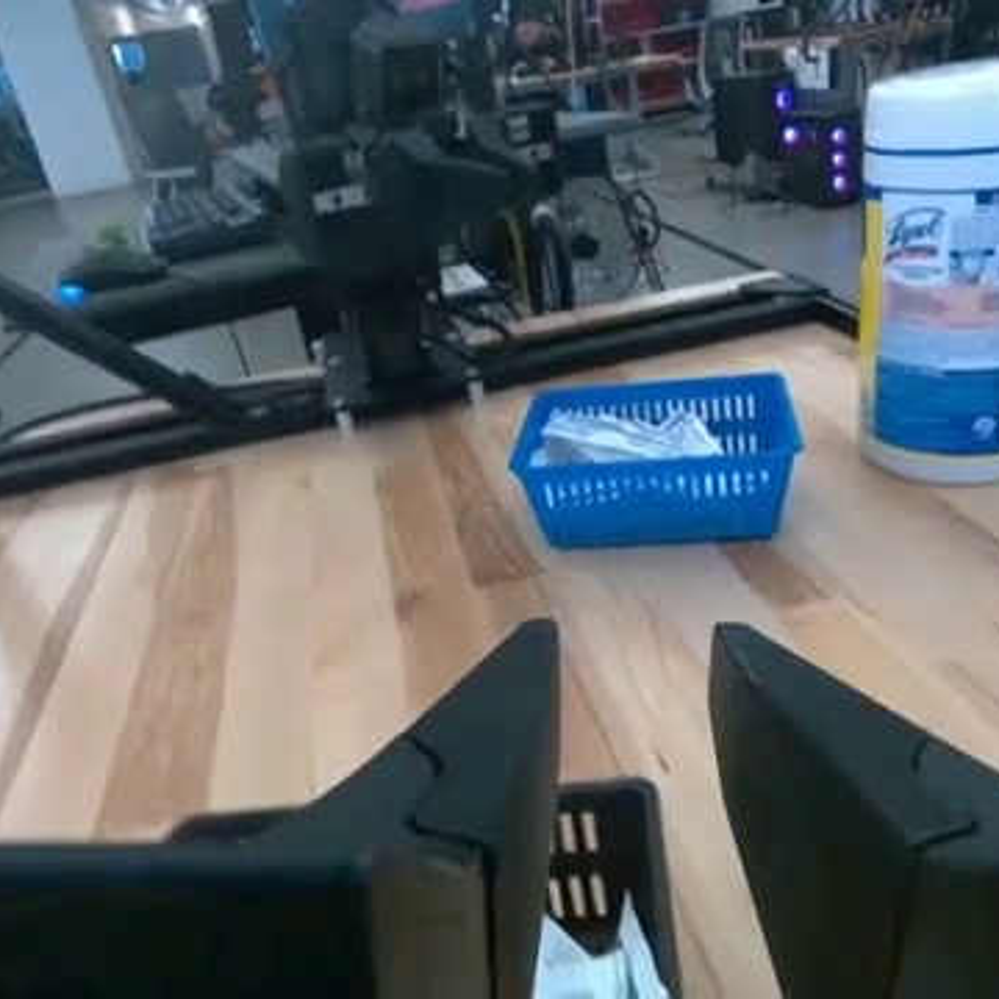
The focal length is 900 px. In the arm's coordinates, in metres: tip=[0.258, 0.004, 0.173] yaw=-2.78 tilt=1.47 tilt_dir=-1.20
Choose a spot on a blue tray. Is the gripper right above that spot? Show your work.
Blue tray: at (670, 500)
Spot straight below the gripper: below the image
Gap right in the image: about 0.029 m
Gap up in the image: about 0.334 m
Image right, in the arm's axes = (cos(yaw), sin(yaw)) = (cos(-2.78), sin(-2.78)) = (-0.935, -0.354)
Image up, in the arm's axes = (-sin(yaw), cos(yaw)) = (0.354, -0.935)
Move = gap right * image right + gap up * image up = 0.029 * (-0.935, -0.354) + 0.334 * (0.354, -0.935) = (0.091, -0.323) m
Target = tip + move = (0.258, 0.004) + (0.091, -0.323) = (0.349, -0.319) m
Length of the move = sqrt(0.091^2 + (-0.323)^2) = 0.336 m
Lined up (within 0.02 m)? 0.336 >= 0.02, so no
